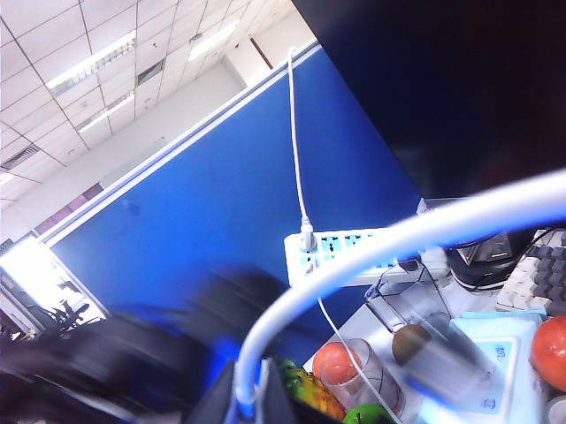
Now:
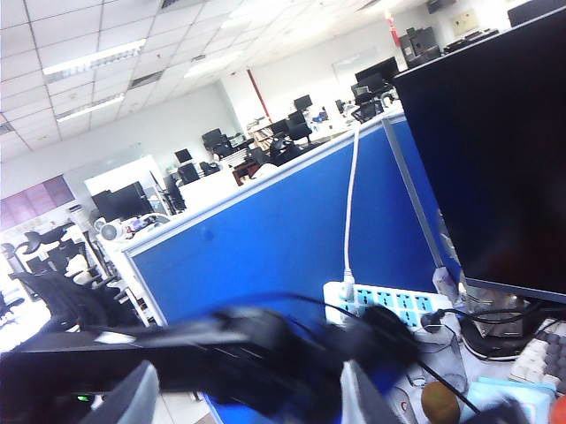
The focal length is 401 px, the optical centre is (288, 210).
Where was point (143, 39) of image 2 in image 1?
[133, 30]
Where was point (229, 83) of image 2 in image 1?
[235, 57]
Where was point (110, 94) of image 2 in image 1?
[120, 95]
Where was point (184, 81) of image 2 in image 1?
[190, 65]
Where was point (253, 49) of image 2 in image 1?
[249, 14]
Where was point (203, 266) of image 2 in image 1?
[135, 243]
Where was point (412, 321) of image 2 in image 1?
[387, 261]
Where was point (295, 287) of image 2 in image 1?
[252, 247]
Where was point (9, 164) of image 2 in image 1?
[46, 183]
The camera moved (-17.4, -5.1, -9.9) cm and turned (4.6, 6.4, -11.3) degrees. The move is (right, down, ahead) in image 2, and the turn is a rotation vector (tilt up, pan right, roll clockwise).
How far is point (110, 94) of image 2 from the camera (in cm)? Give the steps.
Match in image 1: (120, 95)
Lens distortion: small
Without the rotation = (120, 95) rotated by (-4.6, -6.4, 11.3) degrees = (94, 88)
Shift in x = 94 - 110 = -16 px
Pixels from centre = 94 - 288 = -194 px
Depth = (focal length · move right - pixels from centre · move ahead) / shift = (401 · (-17.4) - (-194) · (-9.9)) / (-16) = (-6977.4 - 1920.6) / (-16) = -8898 / (-16) = 556.1 cm
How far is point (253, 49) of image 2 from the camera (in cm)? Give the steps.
Match in image 1: (249, 14)
Lens distortion: small
Without the rotation = (249, 14) rotated by (-4.6, -6.4, 11.3) degrees = (241, 42)
Shift in x = 241 - 253 = -12 px
Pixels from centre = 241 - 288 = -47 px
Depth = (focal length · move right - pixels from centre · move ahead) / shift = (401 · (-17.4) - (-47) · (-9.9)) / (-12) = (-6977.4 - 465.3) / (-12) = -7442.7 / (-12) = 620.2 cm
